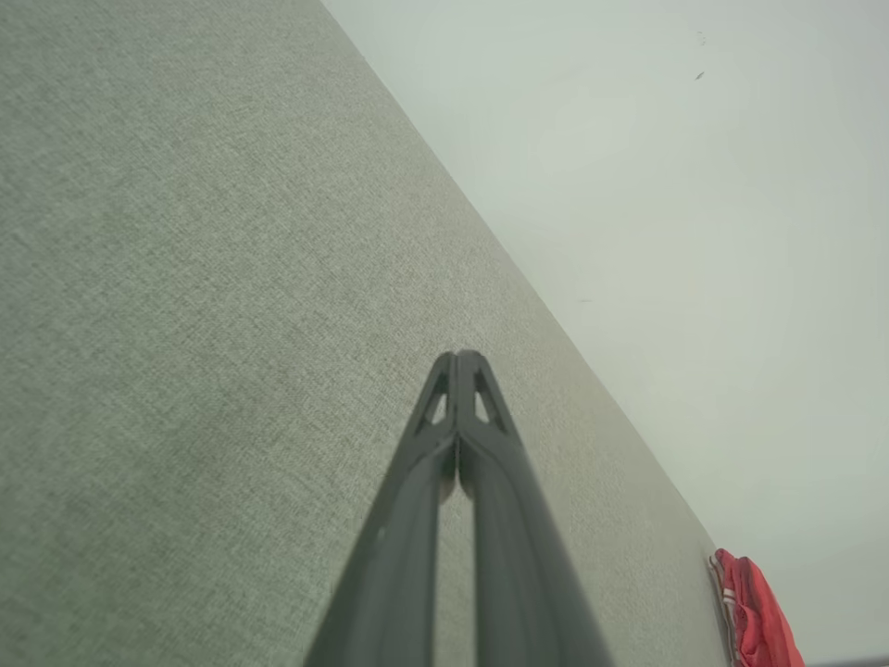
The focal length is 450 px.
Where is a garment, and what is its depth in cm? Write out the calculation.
Pixel: (752, 608)
Endpoints: (726, 619), (777, 602)
Size in the image = √((777 - 726)² + (619 - 602)²) = 54 px
Actual size ≈ 6.2 cm
Distance from the camera = focal length · actual size / size in the image = 450 · 6.2 / 54 = 51.7 cm
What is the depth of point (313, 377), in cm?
21.3
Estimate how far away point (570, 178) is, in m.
0.568
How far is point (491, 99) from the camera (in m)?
0.535
